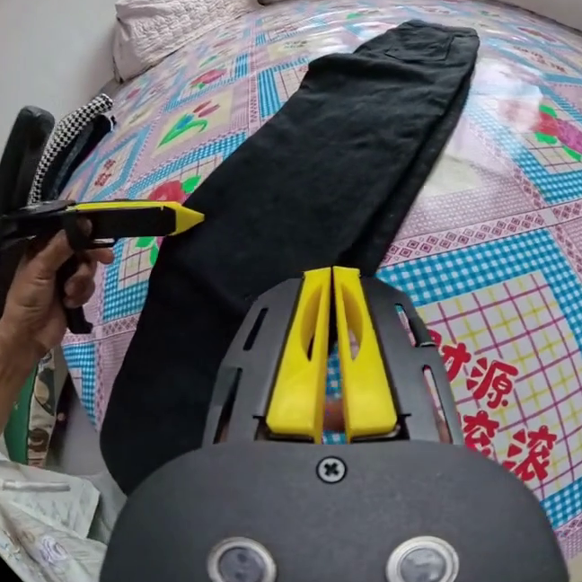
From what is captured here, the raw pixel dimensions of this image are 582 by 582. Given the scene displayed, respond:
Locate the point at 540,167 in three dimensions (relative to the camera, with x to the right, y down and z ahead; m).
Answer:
(0.288, -0.147, 0.178)

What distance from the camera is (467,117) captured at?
0.236 m

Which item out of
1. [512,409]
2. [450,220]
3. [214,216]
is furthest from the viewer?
[214,216]

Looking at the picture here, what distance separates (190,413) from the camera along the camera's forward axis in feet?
0.697

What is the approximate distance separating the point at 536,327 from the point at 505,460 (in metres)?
0.111

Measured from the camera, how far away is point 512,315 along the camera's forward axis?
0.499ft

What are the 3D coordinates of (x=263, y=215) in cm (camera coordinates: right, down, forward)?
(-2.9, -7.7, 25.1)

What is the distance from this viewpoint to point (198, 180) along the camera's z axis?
0.343m

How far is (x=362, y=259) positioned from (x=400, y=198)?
75 millimetres

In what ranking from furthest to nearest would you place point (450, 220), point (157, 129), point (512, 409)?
point (157, 129) > point (450, 220) > point (512, 409)

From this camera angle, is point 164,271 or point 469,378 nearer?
point 469,378

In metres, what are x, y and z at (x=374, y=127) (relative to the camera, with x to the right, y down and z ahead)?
(0.094, -0.198, 0.255)

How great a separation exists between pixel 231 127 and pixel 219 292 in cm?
31.3

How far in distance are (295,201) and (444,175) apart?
0.528ft

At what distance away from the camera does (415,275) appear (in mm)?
193

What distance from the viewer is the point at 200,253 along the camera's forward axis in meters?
0.257

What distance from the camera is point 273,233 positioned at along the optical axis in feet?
0.783

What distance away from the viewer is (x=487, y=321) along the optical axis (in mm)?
159

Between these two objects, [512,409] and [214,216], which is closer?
[512,409]

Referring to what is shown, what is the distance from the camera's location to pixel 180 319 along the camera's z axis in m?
0.245

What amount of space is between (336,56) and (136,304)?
20.39 inches

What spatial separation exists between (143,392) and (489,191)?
0.418m
